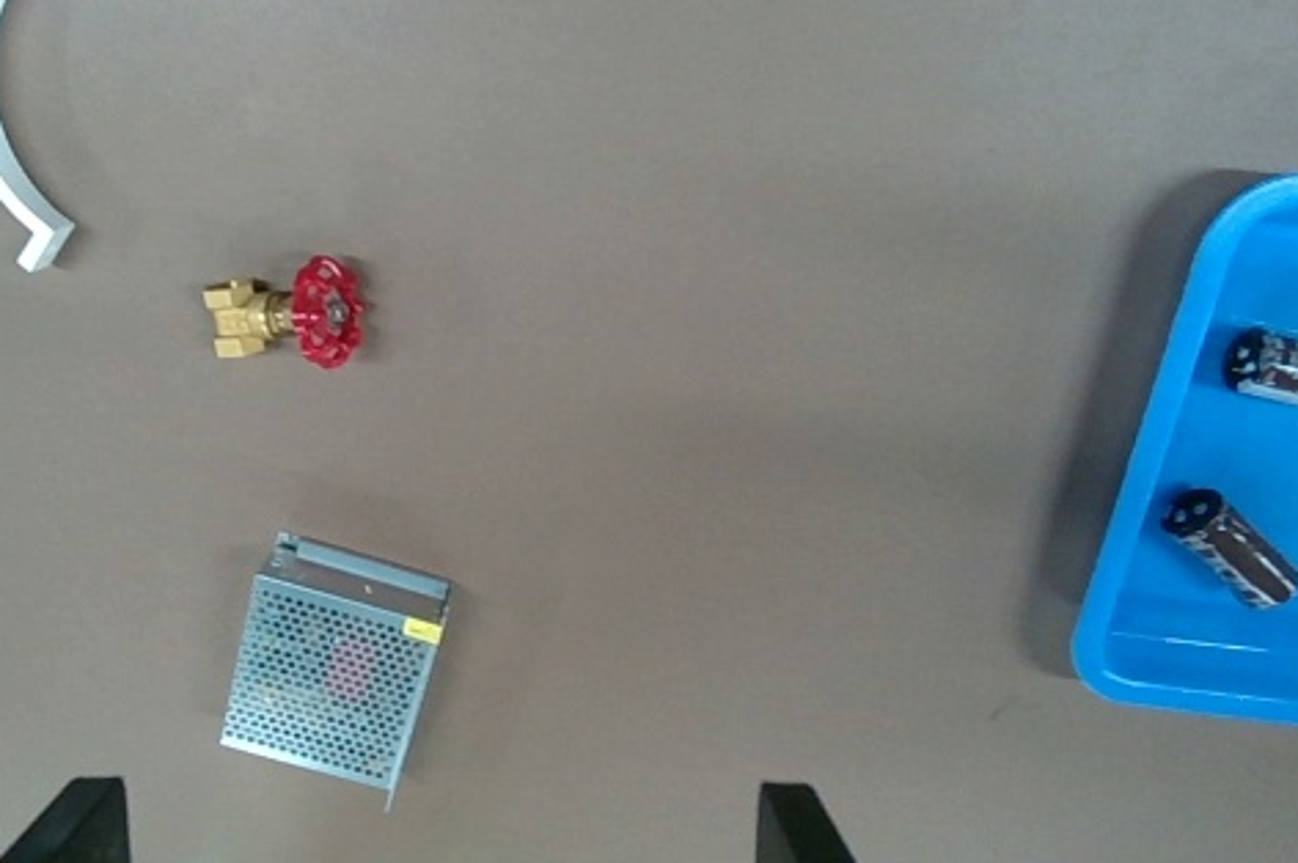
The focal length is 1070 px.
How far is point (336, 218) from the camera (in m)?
0.512
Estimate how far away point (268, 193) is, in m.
0.510
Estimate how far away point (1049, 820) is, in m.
0.598
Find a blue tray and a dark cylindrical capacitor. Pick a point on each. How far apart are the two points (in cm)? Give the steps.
Blue tray: at (1285, 262), depth ≈ 48.3 cm
Dark cylindrical capacitor: at (1200, 520), depth ≈ 50.3 cm
Gap in the image plane ≈ 12.3 cm
Depth gap = 50.3 − 48.3 = 2.0 cm
Total distance = √(gap in the image plane² + depth gap²) = √(12.3² + 2.0²) = 12.5 cm
